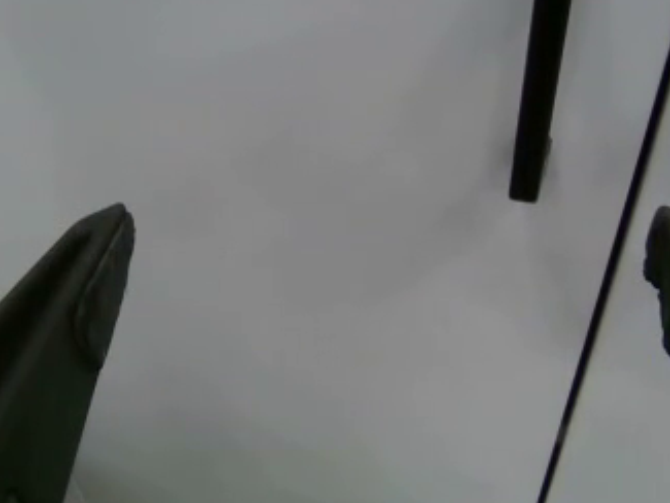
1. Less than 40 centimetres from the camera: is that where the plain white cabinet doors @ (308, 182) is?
Yes.
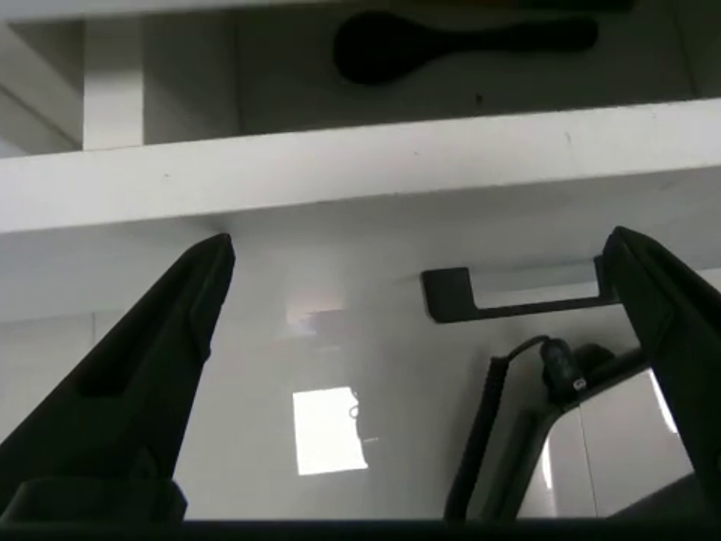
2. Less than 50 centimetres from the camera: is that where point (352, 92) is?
Yes.
